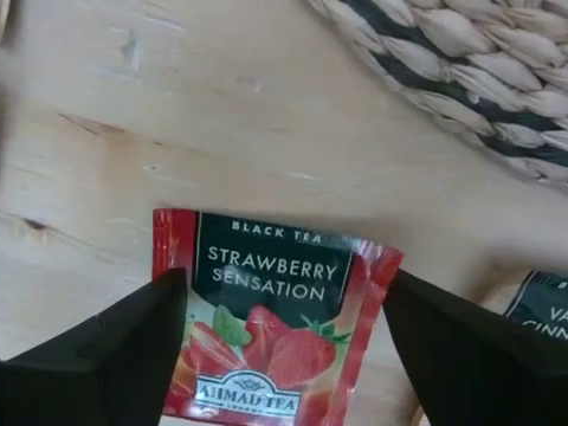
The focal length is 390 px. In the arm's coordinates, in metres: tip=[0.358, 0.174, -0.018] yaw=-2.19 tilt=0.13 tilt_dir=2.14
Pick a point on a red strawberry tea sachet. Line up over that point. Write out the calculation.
Red strawberry tea sachet: pixel (288, 283)
Spot straight below the gripper: (285, 281)
Error right in the picture ~ 0.000 m
Error up in the picture ~ 0.011 m
Picture right, in the arm's axes = (cos(yaw), sin(yaw)) = (cos(-2.19), sin(-2.19)) = (-0.580, -0.814)
Picture up, in the arm's axes = (-sin(yaw), cos(yaw)) = (0.814, -0.580)
Move = error right * picture right + error up * picture up = 0.000 * (-0.580, -0.814) + 0.011 * (0.814, -0.580) = (0.009, -0.006) m
Goal = tip + move = (0.358, 0.174) + (0.009, -0.006) = (0.367, 0.168) m
Distance to move = sqrt(0.009**2 + (-0.006)**2) = 0.011 m
Lined up to begin with (within 0.02 m)? 0.011 < 0.02, so yes
